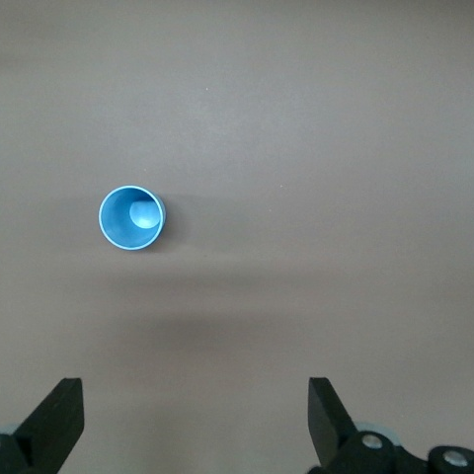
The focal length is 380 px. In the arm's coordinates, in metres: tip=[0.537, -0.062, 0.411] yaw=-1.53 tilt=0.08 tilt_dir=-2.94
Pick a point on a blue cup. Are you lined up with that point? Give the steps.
Blue cup: pixel (131, 211)
Going straight down, the gripper lands at: (211, 235)
Error right in the image ≈ -0.117 m
Error up in the image ≈ 0.039 m
Image right, in the arm's axes = (cos(yaw), sin(yaw)) = (cos(-1.53), sin(-1.53)) = (0.041, -0.999)
Image up, in the arm's axes = (-sin(yaw), cos(yaw)) = (0.999, 0.041)
Move = error right * image right + error up * image up = -0.117 * (0.041, -0.999) + 0.039 * (0.999, 0.041) = (0.034, 0.118) m
Goal = tip + move = (0.537, -0.062) + (0.034, 0.118) = (0.571, 0.056) m
Distance to move = sqrt(0.034^2 + 0.118^2) = 0.123 m
Lined up (within 0.02 m)? 0.123 >= 0.02, so no
